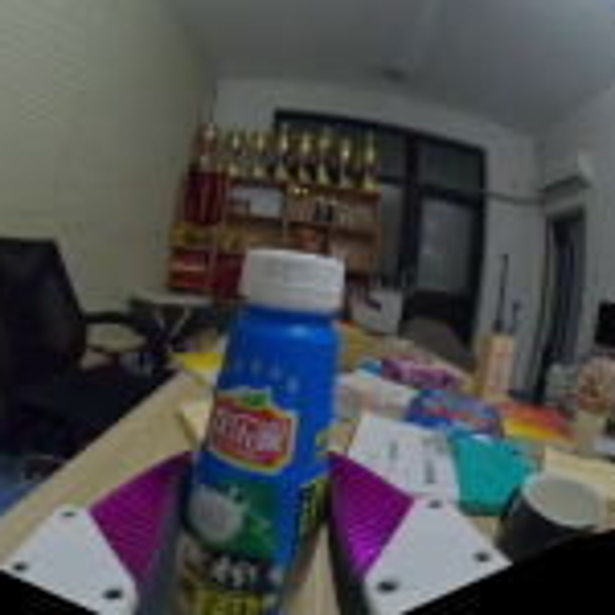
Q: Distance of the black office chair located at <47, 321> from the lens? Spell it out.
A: One thousand one hundred seventeen millimetres
